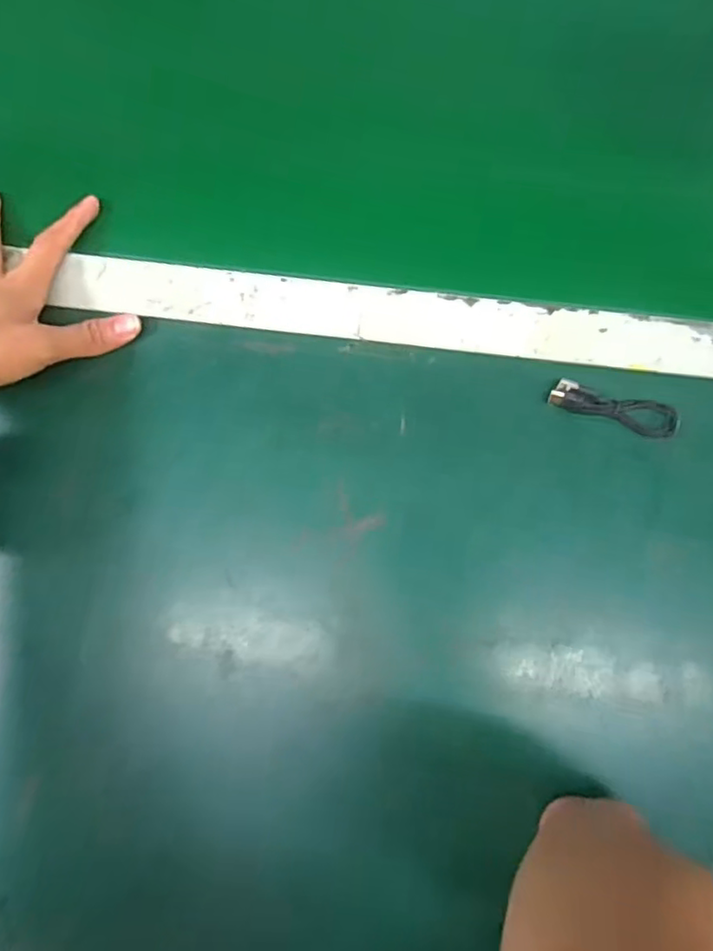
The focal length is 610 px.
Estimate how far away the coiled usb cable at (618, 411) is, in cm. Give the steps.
Edge pixels: (551, 387), (677, 429)
Actual size: about 8.6 cm
Size in pixels = sqrt((677 - 551)^2 + (429 - 387)^2) = 133 px
Depth = focal length * actual size / size in pixels = 610 * 8.6 / 133 = 39.4 cm
